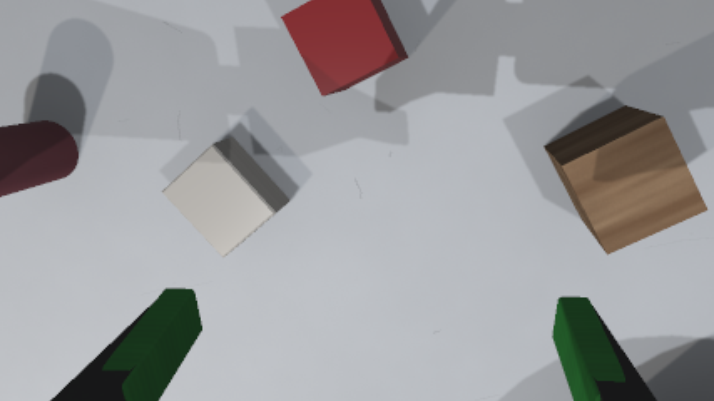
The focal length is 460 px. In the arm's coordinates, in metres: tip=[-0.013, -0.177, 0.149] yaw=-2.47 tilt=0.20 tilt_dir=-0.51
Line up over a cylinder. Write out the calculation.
Cylinder: pixel (9, 161)
Spot straight below the gripper: (418, 190)
Gap right in the picture ≈ -0.156 m
Gap up in the picture ≈ 0.014 m
Picture right, in the arm's axes = (cos(yaw), sin(yaw)) = (cos(-2.47), sin(-2.47)) = (-0.783, -0.622)
Picture up, in the arm's axes = (-sin(yaw), cos(yaw)) = (0.622, -0.783)
Move = gap right × picture right + gap up × picture up = -0.156 × (-0.783, -0.622) + 0.014 × (0.622, -0.783) = (0.131, 0.086) m
New position = tip + move = (-0.013, -0.177) + (0.131, 0.086) = (0.118, -0.091) m
Length of the move = √(0.131² + 0.086²) = 0.157 m
Lined up before moving (within 0.02 m)? 0.157 ≥ 0.02, so no
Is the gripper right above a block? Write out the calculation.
Block: pixel (226, 194)
Spot straight below the gripper: (418, 190)
Gap right in the picture ≈ -0.077 m
Gap up in the picture ≈ 0.000 m
Picture right, in the arm's axes = (cos(yaw), sin(yaw)) = (cos(-2.47), sin(-2.47)) = (-0.783, -0.622)
Picture up, in the arm's axes = (-sin(yaw), cos(yaw)) = (0.622, -0.783)
Move = gap right × picture right + gap up × picture up = -0.077 × (-0.783, -0.622) + 0.000 × (0.622, -0.783) = (0.060, 0.048) m
New position = tip + move = (-0.013, -0.177) + (0.060, 0.048) = (0.047, -0.129) m
Length of the move = √(0.060² + 0.048²) = 0.077 m
Lined up (within 0.02 m)? 0.077 ≥ 0.02, so no
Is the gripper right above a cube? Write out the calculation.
Cube: pixel (345, 35)
Spot straight below the gripper: (418, 190)
Gap right in the picture ≈ -0.024 m
Gap up in the picture ≈ 0.063 m
Picture right, in the arm's axes = (cos(yaw), sin(yaw)) = (cos(-2.47), sin(-2.47)) = (-0.783, -0.622)
Picture up, in the arm's axes = (-sin(yaw), cos(yaw)) = (0.622, -0.783)
Move = gap right × picture right + gap up × picture up = -0.024 × (-0.783, -0.622) + 0.063 × (0.622, -0.783) = (0.058, -0.034) m
New position = tip + move = (-0.013, -0.177) + (0.058, -0.034) = (0.045, -0.211) m
Length of the move = √(0.058² + (-0.034)²) = 0.067 m
Lined up (within 0.02 m)? 0.067 ≥ 0.02, so no
